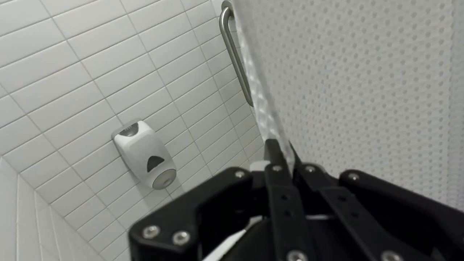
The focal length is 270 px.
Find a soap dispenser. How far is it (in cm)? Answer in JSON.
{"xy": [145, 155], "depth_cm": 103.4}
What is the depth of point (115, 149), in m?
1.073
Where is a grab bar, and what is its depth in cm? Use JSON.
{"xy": [235, 57], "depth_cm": 120.2}
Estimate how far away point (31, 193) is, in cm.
89.1
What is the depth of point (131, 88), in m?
1.052
